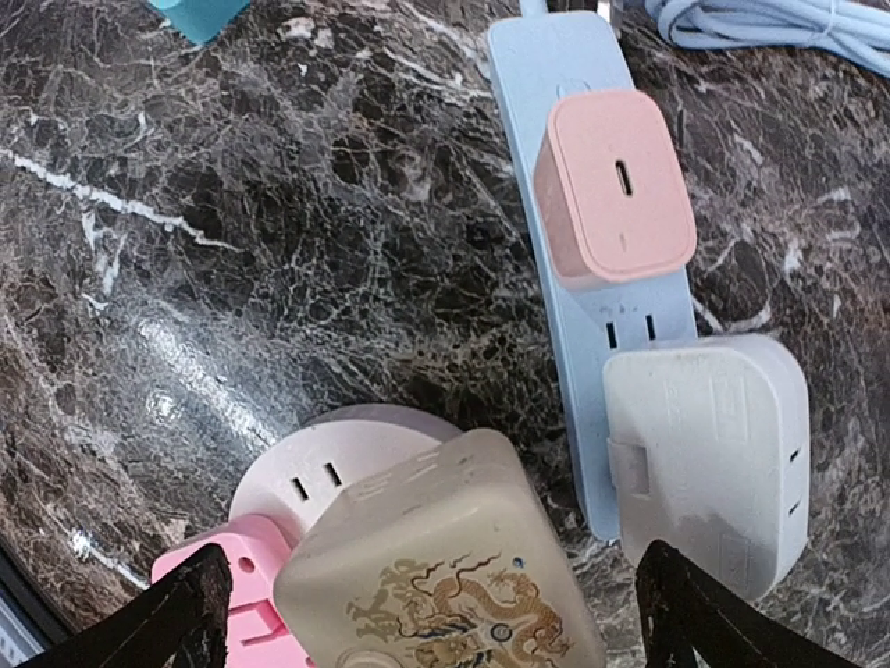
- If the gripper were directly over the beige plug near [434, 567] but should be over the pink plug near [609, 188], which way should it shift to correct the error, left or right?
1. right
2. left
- 1
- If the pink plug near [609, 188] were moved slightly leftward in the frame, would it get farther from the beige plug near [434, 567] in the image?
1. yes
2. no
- 2
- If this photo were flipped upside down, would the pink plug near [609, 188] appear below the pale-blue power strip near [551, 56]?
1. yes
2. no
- 2
